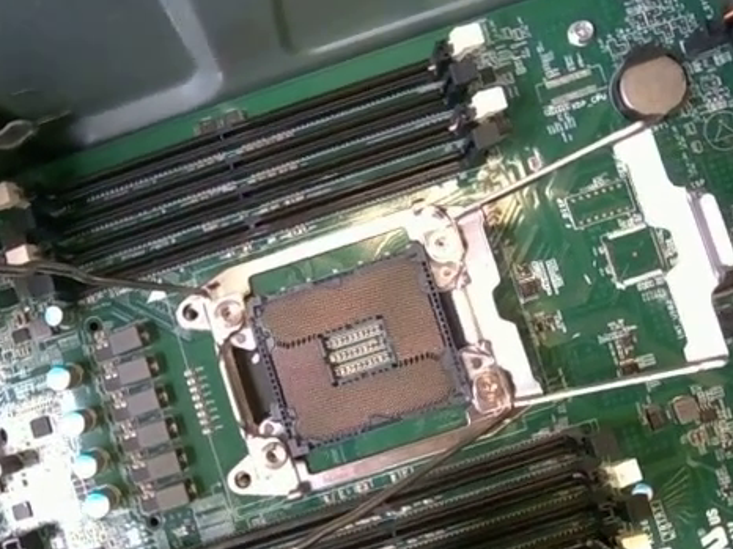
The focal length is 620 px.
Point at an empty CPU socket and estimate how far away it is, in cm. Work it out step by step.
Position in the image: (348, 361)
Opposite edges: (268, 377), (445, 321)
Size in the image = sqrt((445 - 268)**2 + (377 - 321)**2) = 186 px
Real size ~ 5.8 cm
Depth = focal length * real size / size in the image = 620 * 5.8 / 186 = 19.3 cm
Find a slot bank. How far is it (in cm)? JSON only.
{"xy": [381, 534], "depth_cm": 19.2}
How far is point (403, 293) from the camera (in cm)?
19.6
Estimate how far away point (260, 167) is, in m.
0.20
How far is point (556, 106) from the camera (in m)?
0.20
